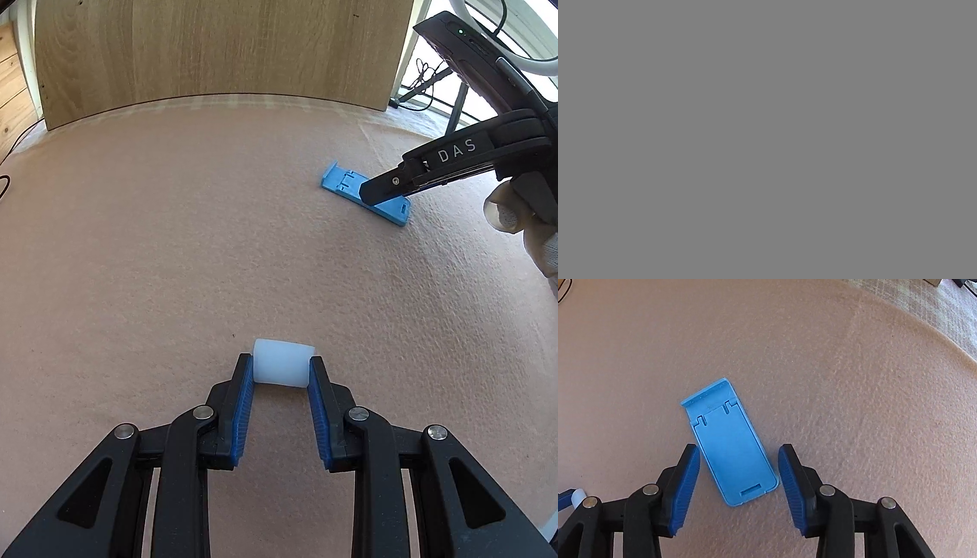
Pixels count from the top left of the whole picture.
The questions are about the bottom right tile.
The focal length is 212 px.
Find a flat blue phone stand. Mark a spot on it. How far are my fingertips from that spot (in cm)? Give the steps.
Where the fingertips would meet: at (740, 452), depth ≈ 12.9 cm
Flat blue phone stand: at (731, 444), depth ≈ 13.8 cm
Ahead = object depth - fingertip depth = 13.8 - 12.9 = 0.9 cm
Right of the fingertips ≈ -0.5 cm
Down from the fingertips ≈ -0.3 cm
Total distance = √(ahead² + right² + down²) = √(0.9² + (-0.5)² + (-0.3)²) = 1.1 cm
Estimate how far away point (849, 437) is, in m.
0.126
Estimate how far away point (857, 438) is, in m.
0.124
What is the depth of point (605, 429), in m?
0.168
